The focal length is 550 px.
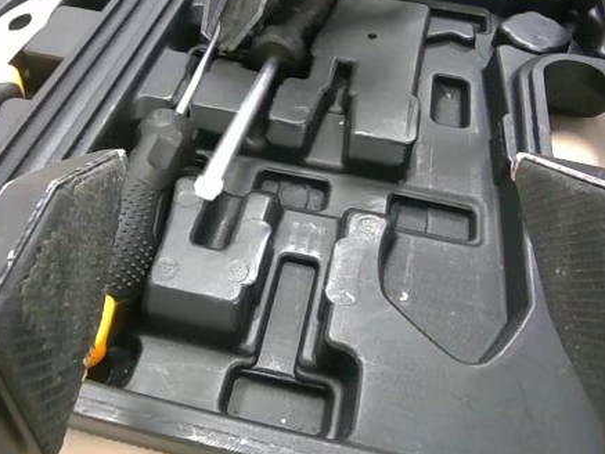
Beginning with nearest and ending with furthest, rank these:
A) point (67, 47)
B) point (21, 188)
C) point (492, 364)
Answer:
1. point (21, 188)
2. point (492, 364)
3. point (67, 47)

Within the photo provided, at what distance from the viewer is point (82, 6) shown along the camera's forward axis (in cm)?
22.2

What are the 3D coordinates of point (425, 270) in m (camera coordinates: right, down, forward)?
(0.037, 0.013, 0.165)

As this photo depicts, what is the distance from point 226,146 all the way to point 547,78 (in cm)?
12.5

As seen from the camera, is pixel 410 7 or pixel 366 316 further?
pixel 410 7

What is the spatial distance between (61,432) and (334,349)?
2.97 inches

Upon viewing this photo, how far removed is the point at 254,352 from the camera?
0.482ft

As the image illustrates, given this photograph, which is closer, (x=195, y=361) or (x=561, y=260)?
(x=561, y=260)

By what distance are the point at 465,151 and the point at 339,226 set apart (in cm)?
6.5

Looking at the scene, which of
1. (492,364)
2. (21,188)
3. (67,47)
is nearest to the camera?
(21,188)

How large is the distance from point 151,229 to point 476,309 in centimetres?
9.6

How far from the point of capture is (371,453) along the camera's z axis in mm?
117

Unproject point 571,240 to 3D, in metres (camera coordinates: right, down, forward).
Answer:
(0.041, 0.002, 0.084)

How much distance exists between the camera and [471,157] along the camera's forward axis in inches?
7.73

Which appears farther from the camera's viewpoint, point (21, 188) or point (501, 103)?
point (501, 103)

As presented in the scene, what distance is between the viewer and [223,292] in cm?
14.3

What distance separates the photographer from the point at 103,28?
19.1cm

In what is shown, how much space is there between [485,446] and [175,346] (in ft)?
0.263

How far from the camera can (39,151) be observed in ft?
0.519

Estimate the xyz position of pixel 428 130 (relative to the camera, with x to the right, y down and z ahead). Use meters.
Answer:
(0.047, -0.036, 0.203)

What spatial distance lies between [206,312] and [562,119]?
0.165m

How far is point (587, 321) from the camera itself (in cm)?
8.0

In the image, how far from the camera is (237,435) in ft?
0.382
